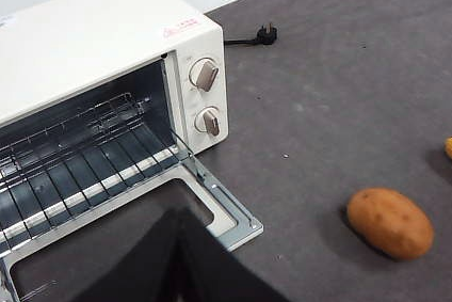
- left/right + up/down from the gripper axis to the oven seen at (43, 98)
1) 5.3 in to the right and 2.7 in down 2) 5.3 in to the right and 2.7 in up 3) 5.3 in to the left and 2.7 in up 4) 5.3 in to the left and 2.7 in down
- 4
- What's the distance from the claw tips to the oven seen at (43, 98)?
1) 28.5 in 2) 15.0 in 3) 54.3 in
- 2
